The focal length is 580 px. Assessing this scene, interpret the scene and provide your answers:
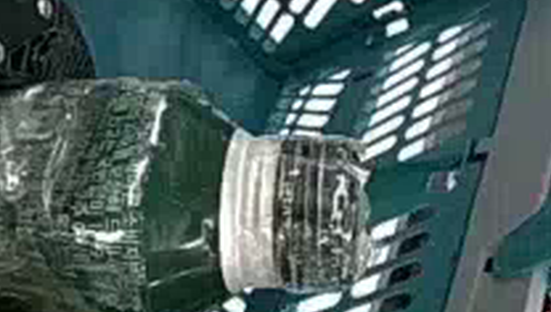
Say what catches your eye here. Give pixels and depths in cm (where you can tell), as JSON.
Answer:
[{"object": "teal crate", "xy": [515, 125], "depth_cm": 22.2}, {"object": "bottle", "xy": [64, 204]}]

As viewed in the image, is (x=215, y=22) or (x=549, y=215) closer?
(x=549, y=215)

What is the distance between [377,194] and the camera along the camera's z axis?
26.8 centimetres

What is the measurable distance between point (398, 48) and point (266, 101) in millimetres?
126

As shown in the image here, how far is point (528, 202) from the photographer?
195 mm

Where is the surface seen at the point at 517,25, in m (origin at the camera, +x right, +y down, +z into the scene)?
(0.110, -0.059, 0.259)

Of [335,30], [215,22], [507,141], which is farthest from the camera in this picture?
[215,22]

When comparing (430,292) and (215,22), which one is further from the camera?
(215,22)

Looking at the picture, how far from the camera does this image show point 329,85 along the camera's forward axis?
1.215ft

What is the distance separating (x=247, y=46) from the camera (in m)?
0.419

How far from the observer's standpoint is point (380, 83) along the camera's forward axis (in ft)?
1.056

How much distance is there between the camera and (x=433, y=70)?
29.2 centimetres

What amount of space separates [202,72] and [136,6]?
0.058 m

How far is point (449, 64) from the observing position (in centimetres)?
28.1

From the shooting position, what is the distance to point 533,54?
9.41 inches

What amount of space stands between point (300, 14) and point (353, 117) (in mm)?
93

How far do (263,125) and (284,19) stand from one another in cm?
7.6

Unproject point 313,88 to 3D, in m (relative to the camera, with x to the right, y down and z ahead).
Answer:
(0.026, -0.044, 0.386)
